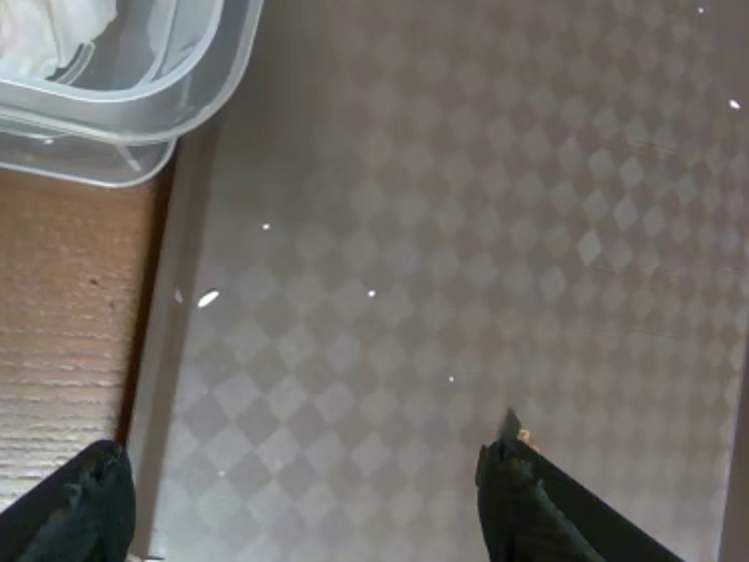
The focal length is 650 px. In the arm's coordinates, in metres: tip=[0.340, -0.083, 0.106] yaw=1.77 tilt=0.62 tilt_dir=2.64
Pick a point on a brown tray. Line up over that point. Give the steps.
Brown tray: pixel (492, 199)
Where the gripper would land: (145, 353)
Error right in the picture ≈ 0.131 m
Error up in the picture ≈ 0.051 m
Picture right, in the arm's axes = (cos(yaw), sin(yaw)) = (cos(1.77), sin(1.77)) = (-0.198, 0.980)
Picture up, in the arm's axes = (-sin(yaw), cos(yaw)) = (-0.980, -0.198)
Move = error right × picture right + error up × picture up = 0.131 × (-0.198, 0.980) + 0.051 × (-0.980, -0.198) = (-0.076, 0.118) m
Target = tip + move = (0.340, -0.083) + (-0.076, 0.118) = (0.264, 0.035) m
Distance to move = √((-0.076)² + 0.118²) = 0.140 m
Lined up already (within 0.02 m)? 0.140 ≥ 0.02, so no
